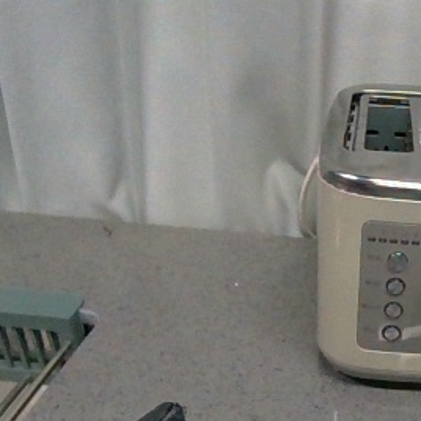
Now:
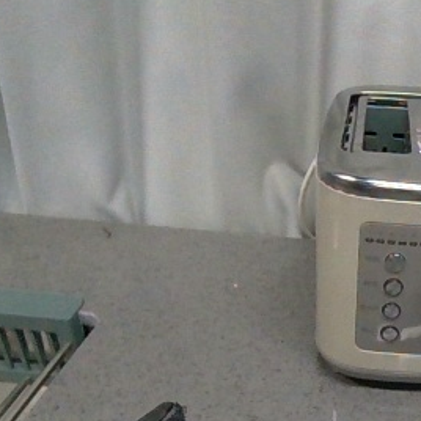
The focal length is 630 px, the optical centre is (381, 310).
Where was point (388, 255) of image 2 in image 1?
[390, 254]
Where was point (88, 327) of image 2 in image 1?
[89, 326]
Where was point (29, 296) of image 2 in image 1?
[29, 294]
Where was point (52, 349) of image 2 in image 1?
[52, 348]
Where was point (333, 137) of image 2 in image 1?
[335, 136]
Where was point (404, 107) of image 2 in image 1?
[406, 106]
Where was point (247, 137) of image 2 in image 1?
[248, 135]
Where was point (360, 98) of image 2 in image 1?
[362, 96]
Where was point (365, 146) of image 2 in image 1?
[367, 145]
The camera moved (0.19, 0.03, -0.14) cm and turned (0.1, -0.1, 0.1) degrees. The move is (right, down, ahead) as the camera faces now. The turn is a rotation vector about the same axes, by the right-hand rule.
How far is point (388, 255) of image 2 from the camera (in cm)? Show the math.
Match in image 1: (390, 254)
Lens distortion: small
Corrected for the turn = (390, 254) rotated by (-0.1, 0.1, -0.1) degrees = (391, 255)
Shift in x = 391 - 388 = 3 px, too small to triangulate
Depth by eye ≈ 43.7 cm
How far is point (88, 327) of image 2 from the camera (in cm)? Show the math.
Match in image 1: (89, 326)
Lens distortion: small
Corrected for the turn = (89, 326) rotated by (-0.1, 0.1, -0.1) degrees = (90, 328)
Shift in x = 90 - 88 = 2 px, too small to triangulate
Depth by eye ≈ 60.0 cm
